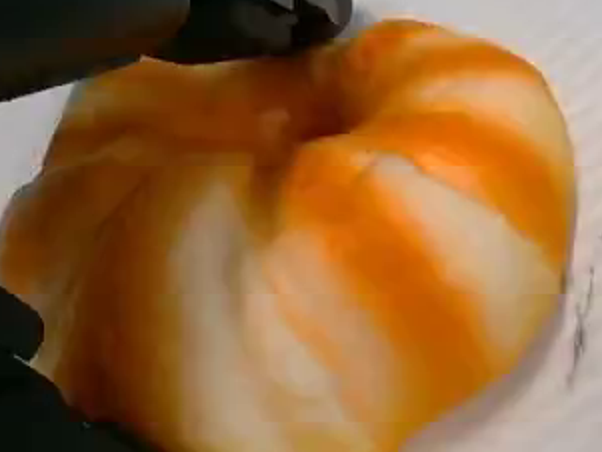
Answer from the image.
- real distance pixel [557, 421] to the bread at [333, 251]: 50 mm
- the bread at [333, 251] depth value: 123 mm
- pixel [557, 421] depth (from camera): 138 mm
- pixel [159, 337] depth value: 119 mm
- pixel [321, 103] vs pixel [405, 297] farther: Pixel [321, 103]
- pixel [433, 95] vs pixel [197, 327] closest: Pixel [197, 327]
